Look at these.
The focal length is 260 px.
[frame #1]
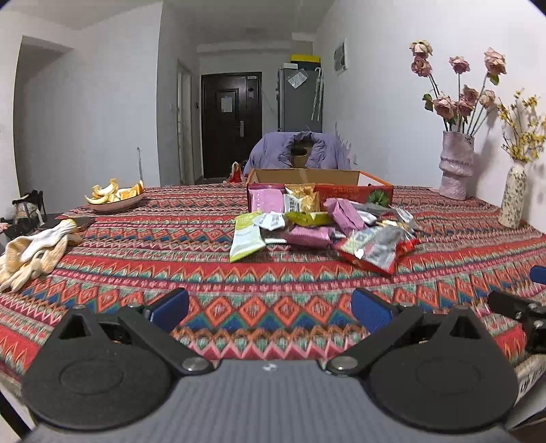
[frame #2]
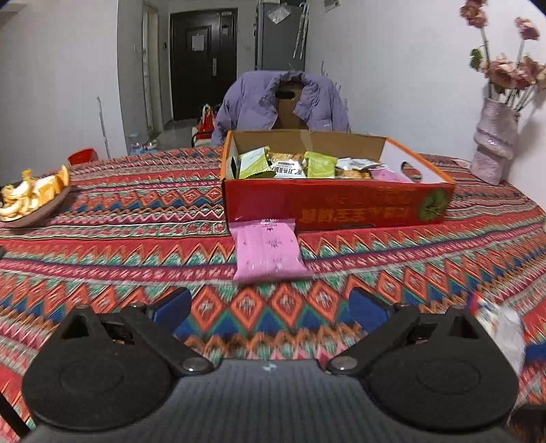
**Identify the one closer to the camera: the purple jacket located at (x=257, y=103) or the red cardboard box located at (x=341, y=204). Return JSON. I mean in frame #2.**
{"answer": "red cardboard box"}

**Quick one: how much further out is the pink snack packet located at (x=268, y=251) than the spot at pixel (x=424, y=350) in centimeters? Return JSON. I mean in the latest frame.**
{"answer_cm": 19.1}

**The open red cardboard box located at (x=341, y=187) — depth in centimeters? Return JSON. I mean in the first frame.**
{"answer_cm": 52.2}

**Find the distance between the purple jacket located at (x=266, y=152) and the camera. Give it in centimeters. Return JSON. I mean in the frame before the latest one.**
{"answer_cm": 144.1}

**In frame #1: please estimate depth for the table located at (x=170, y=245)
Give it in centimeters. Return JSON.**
{"answer_cm": 40.0}

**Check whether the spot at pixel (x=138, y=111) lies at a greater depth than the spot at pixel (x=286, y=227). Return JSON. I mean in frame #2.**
{"answer": true}

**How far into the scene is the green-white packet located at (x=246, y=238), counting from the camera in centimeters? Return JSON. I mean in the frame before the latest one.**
{"answer_cm": 38.1}

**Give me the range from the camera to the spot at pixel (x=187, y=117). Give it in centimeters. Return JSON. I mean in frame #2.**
{"answer_cm": 425.2}

